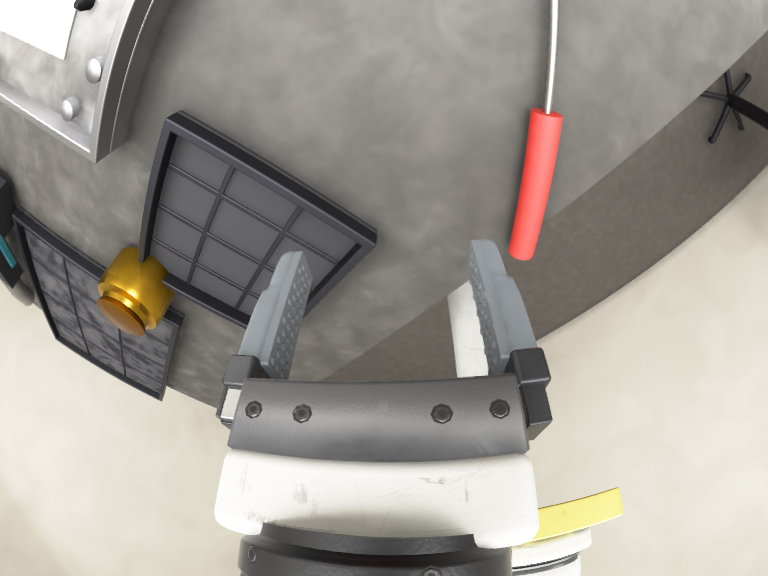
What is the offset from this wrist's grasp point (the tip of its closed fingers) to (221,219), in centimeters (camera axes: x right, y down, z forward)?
(-16.4, -5.7, 14.8)

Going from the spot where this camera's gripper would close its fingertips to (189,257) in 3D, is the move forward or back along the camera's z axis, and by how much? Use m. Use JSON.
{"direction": "forward", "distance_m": 0.185}

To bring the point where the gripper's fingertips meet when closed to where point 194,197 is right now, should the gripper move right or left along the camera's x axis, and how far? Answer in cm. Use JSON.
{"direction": "left", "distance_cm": 18.7}

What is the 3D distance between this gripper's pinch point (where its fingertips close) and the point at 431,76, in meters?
0.158

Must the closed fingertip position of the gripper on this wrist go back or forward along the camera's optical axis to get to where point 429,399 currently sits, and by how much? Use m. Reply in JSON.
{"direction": "back", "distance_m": 0.064}

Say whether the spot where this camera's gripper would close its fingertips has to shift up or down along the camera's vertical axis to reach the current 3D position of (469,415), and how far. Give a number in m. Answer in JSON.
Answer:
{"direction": "down", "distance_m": 0.040}

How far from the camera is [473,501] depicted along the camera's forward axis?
48 millimetres

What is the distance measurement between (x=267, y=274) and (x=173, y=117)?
0.641 ft

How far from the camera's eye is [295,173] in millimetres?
251

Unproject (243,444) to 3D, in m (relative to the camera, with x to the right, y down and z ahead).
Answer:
(-0.033, 0.036, 0.061)

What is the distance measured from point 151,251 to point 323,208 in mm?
243

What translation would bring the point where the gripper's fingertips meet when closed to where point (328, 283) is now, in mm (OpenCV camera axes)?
(-58, 7, 183)

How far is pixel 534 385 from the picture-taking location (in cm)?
7.4

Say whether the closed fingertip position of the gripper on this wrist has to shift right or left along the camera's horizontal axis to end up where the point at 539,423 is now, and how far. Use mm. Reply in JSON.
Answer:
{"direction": "right", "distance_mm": 38}

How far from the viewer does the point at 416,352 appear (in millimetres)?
1816

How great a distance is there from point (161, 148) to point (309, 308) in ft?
0.749

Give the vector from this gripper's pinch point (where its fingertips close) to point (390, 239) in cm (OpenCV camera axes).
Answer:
(0.5, -3.5, 17.2)

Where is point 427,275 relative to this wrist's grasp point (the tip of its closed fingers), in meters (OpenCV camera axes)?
(0.046, -0.001, 0.205)

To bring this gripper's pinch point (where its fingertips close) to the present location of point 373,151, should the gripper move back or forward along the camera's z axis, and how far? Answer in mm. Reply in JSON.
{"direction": "forward", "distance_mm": 107}

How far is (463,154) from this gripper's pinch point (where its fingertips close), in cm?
15.7
